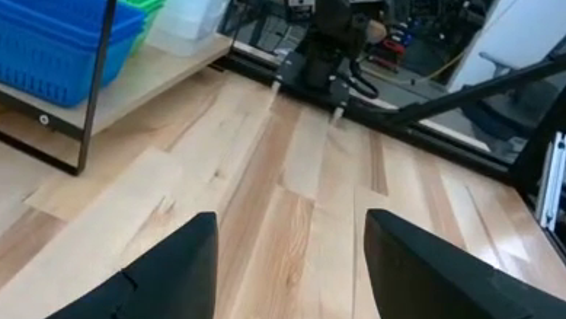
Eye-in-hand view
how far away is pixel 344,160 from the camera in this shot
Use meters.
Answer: 0.618
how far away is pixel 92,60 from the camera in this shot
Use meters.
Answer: 0.347
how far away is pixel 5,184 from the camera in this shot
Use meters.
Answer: 0.337
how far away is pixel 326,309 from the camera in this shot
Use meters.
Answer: 0.361
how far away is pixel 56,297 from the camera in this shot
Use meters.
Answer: 0.275
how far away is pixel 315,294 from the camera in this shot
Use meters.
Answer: 0.371
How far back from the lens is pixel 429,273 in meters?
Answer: 0.077
